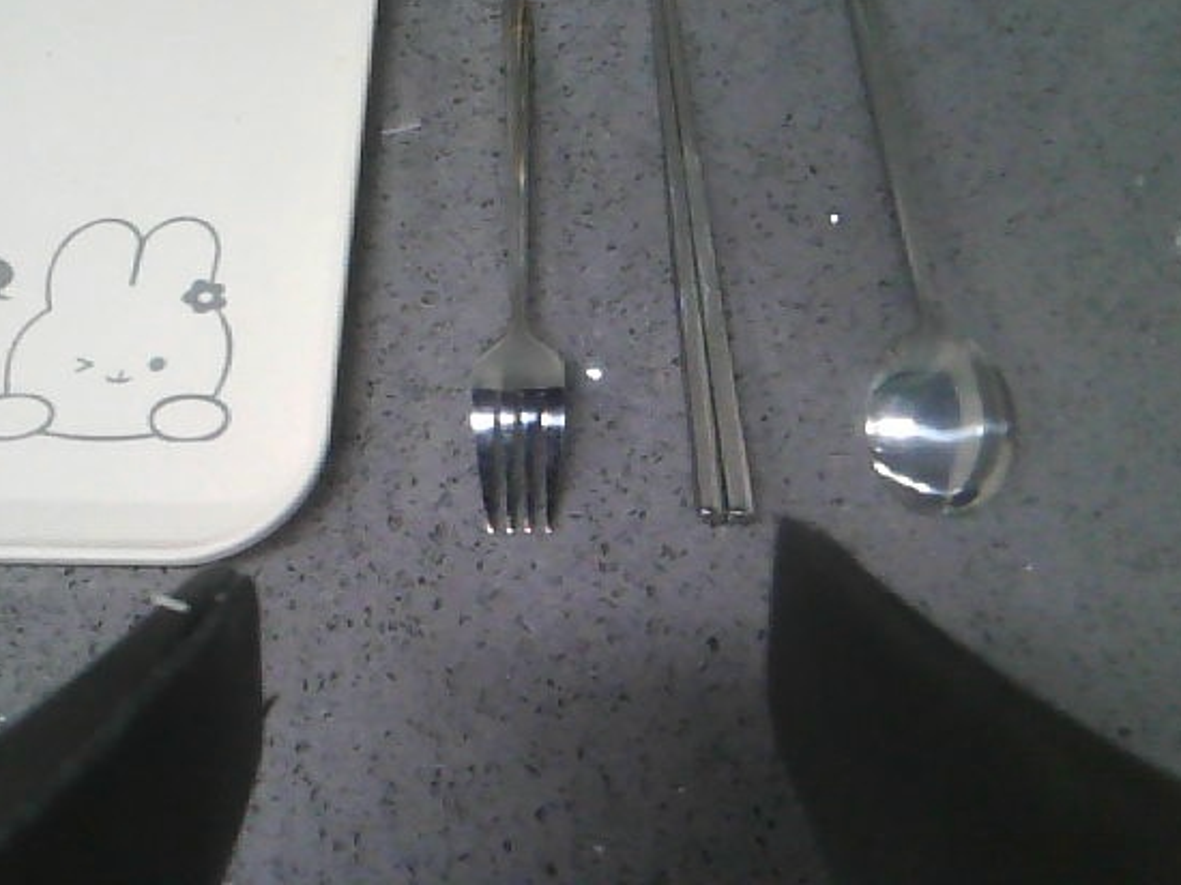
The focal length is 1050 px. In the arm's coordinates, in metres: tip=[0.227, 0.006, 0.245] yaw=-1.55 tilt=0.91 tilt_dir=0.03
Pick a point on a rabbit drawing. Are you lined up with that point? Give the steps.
Rabbit drawing: at (123, 357)
Going straight down, the gripper lands at: (543, 818)
Offset right in the picture ≈ -0.109 m
Offset up in the picture ≈ 0.115 m
Picture right, in the arm's axes = (cos(yaw), sin(yaw)) = (cos(-1.55), sin(-1.55)) = (0.021, -1.000)
Picture up, in the arm's axes = (-sin(yaw), cos(yaw)) = (1.000, 0.021)
Move = offset right · picture right + offset up · picture up = -0.109 · (0.021, -1.000) + 0.115 · (1.000, 0.021) = (0.113, 0.111) m
Goal = tip + move = (0.227, 0.006) + (0.113, 0.111) = (0.340, 0.117) m
Distance to move = √(0.113² + 0.111²) = 0.158 m
Lined up (within 0.02 m)? 0.158 ≥ 0.02, so no
